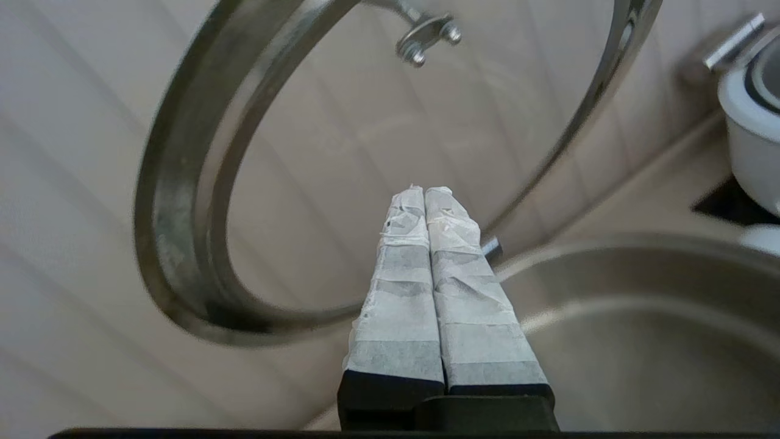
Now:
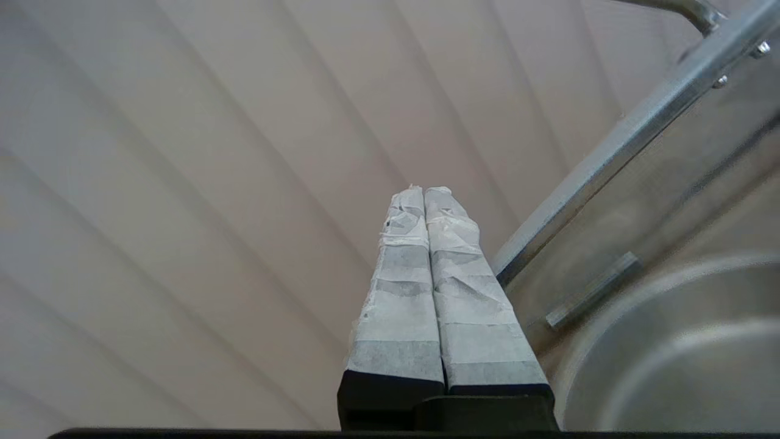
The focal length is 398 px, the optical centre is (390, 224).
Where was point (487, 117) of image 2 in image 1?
[369, 107]
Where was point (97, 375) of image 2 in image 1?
out of view
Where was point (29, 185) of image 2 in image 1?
out of view
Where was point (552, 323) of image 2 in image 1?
hidden
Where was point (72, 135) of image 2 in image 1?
out of view
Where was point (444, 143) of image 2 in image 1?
[327, 129]
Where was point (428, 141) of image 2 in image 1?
[310, 125]
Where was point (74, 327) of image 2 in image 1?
out of view
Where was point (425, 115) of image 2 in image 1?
[306, 100]
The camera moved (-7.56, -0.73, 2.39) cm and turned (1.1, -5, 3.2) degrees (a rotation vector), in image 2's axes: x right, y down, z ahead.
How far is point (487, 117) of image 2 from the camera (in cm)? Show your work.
Same point in image 1: (369, 107)
Lens distortion: small
Corrected for the turn = (369, 107) rotated by (-1.1, 5, -3.2) degrees = (398, 116)
Disparity in x = 398 − 487 = -89 px
Pixels from centre = 398 − 390 = 8 px
Depth = (focal length × move right − pixels from centre × move ahead) ÷ disparity = (398 × (-7.56) − 8 × 2.39) ÷ (-89) = (-3008.88 − 19.12) ÷ (-89) = -3028 ÷ (-89) = 34.0 cm
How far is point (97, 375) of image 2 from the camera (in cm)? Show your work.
Same point in image 1: out of view, so can't triangulate
Estimated depth ≈ 32.2 cm
